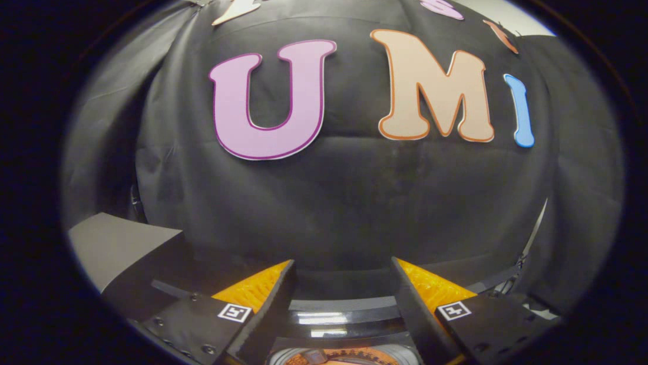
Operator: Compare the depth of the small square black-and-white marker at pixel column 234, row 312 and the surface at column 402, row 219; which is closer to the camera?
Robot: small square black-and-white marker at pixel column 234, row 312
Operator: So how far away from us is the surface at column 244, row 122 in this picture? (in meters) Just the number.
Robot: 0.377
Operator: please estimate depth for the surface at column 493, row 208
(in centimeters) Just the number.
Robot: 37.3
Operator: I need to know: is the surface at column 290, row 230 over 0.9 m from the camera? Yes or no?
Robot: No.
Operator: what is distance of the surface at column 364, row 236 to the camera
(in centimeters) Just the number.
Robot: 41.5
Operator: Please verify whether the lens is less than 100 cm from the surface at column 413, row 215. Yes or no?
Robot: Yes.
